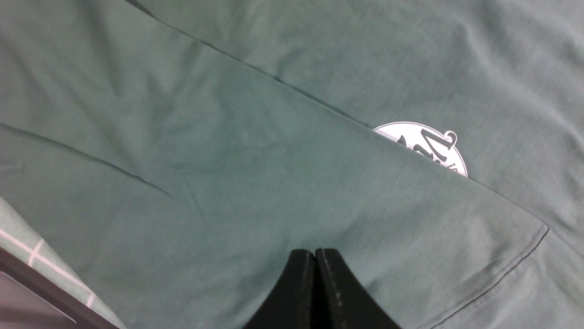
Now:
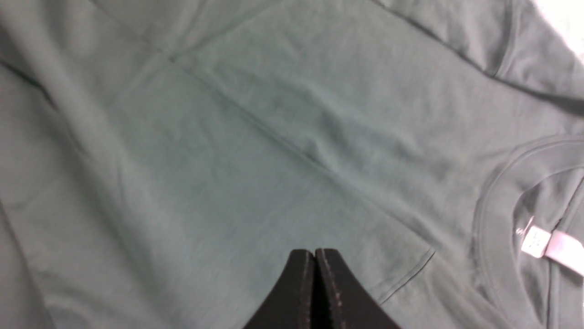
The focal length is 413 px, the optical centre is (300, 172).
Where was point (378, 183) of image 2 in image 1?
[531, 87]
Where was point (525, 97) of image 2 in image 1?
out of view
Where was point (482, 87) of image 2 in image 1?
out of view
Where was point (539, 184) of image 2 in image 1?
out of view
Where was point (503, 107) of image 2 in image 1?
out of view
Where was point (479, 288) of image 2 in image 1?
out of view
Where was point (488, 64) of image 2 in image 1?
out of view
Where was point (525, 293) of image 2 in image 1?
out of view
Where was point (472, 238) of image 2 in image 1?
out of view
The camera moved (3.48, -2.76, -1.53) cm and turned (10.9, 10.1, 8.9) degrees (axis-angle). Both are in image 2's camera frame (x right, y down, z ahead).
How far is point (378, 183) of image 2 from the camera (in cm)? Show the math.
Same point in image 1: (531, 87)
Lens distortion: small
Corrected for the turn = (531, 87) rotated by (-10.9, -10.1, -8.9) degrees = (431, 144)
Shift in x = 431 − 378 = 53 px
Pixels from centre = 431 − 300 = 131 px
Depth = (focal length × move right − pixels from centre × move ahead) ÷ shift = (413 × 3.48 − 131 × (-1.53)) ÷ 53 = (1437.24 − (-200.43)) ÷ 53 = 1637.67 ÷ 53 = 30.9 cm
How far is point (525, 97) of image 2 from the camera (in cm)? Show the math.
Same point in image 1: out of view, so can't triangulate
Depth by eye ≈ 34.2 cm
